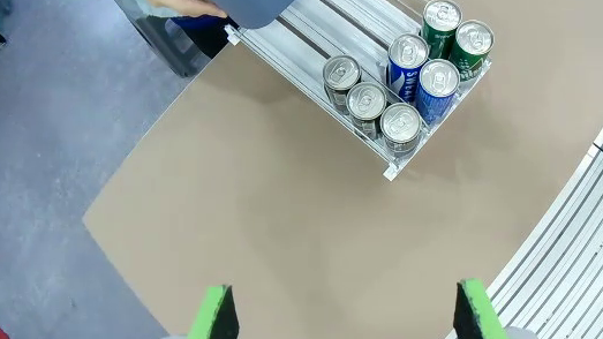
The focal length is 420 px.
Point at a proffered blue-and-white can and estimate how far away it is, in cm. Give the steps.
Pixel: (409, 49)
Edges: (389, 61), (418, 71)
Size in the image = sqrt((418 - 389)^2 + (71 - 61)^2) = 31 px
Real size: about 4.0 cm
Depth = focal length * real size / size in the image = 420 * 4.0 / 31 = 54.2 cm
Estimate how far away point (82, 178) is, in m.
1.606
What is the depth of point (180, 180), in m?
0.660
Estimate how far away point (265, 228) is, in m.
0.633
